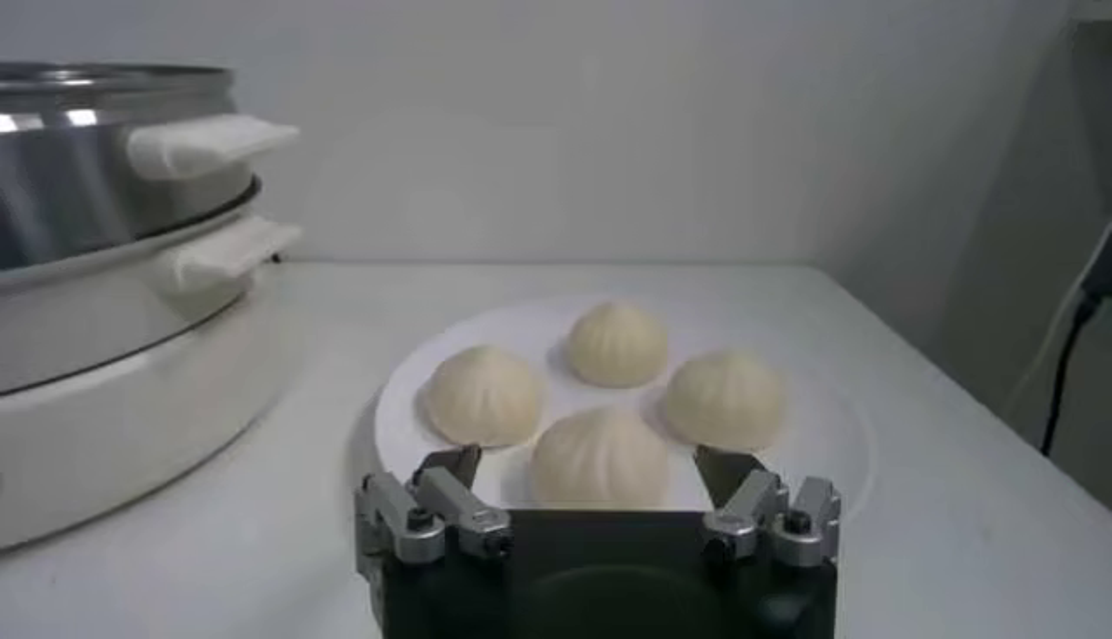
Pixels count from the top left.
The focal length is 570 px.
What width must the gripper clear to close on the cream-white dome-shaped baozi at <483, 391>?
About 7.9 centimeters

